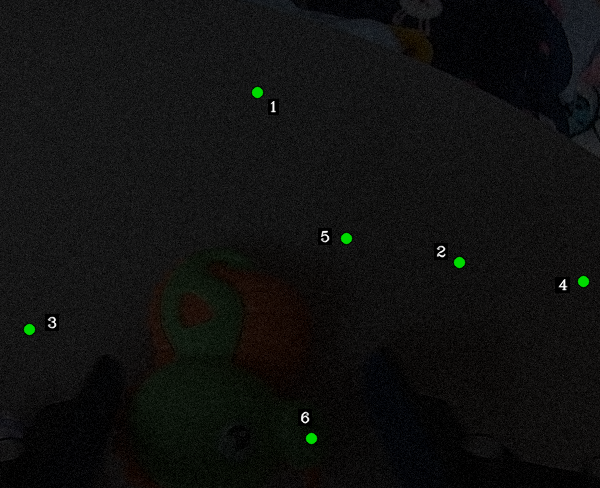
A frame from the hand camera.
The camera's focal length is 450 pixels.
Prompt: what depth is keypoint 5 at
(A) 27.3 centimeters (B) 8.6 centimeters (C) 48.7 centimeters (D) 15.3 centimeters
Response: D

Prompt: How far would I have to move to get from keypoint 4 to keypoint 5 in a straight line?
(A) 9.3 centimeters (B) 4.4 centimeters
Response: A

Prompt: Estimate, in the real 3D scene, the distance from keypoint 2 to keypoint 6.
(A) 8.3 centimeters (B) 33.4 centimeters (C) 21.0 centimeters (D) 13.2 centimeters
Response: A

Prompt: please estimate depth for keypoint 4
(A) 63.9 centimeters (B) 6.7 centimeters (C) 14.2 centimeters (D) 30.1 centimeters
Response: C

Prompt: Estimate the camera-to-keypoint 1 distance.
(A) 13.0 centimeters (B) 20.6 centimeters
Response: B

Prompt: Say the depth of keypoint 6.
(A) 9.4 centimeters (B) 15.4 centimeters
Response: A

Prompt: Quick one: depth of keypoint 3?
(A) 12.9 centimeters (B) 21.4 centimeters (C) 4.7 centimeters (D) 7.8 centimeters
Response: A

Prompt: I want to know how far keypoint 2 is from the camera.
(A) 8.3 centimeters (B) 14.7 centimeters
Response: B

